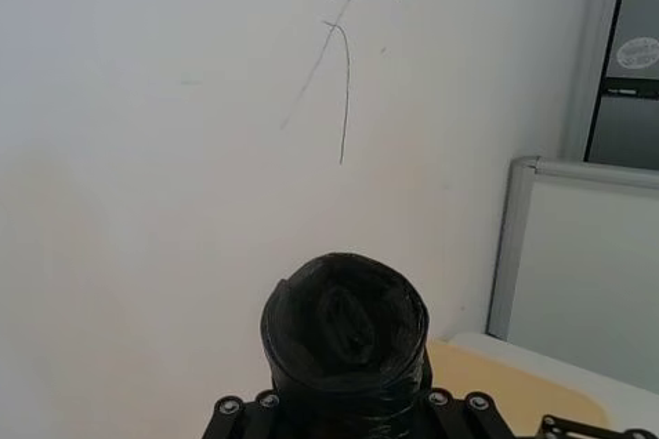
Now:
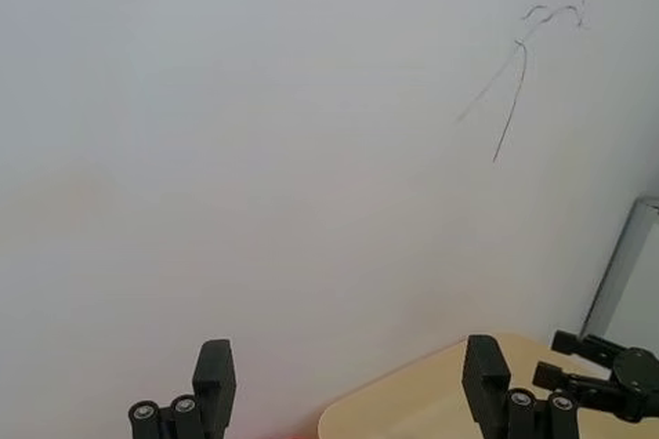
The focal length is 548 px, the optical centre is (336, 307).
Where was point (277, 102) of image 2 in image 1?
[6, 164]
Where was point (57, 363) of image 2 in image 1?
out of view
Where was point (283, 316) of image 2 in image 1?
[117, 416]
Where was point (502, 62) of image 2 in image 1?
[317, 50]
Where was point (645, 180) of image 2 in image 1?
[516, 141]
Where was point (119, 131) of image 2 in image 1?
out of view
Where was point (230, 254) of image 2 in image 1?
[5, 371]
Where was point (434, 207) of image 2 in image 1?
[281, 233]
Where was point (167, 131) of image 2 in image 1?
out of view
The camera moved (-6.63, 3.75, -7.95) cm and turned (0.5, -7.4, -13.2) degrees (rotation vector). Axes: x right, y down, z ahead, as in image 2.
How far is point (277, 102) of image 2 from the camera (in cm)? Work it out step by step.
Same point in image 1: (6, 164)
Lens distortion: small
Without the rotation = (6, 164) rotated by (-0.5, 7.4, 13.2) degrees = (133, 118)
Shift in x = 133 − 277 = -144 px
Pixels from centre = 133 − 336 = -203 px
Depth = (focal length × move right − pixels from centre × move ahead) ÷ shift = (548 × (-6.63) − (-203) × (-7.95)) ÷ (-144) = (-3633.24 − 1613.85) ÷ (-144) = -5247.09 ÷ (-144) = 36.4 cm
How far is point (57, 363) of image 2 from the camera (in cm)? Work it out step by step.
Same point in image 1: out of view, so can't triangulate
Estimated depth ≈ 34.0 cm
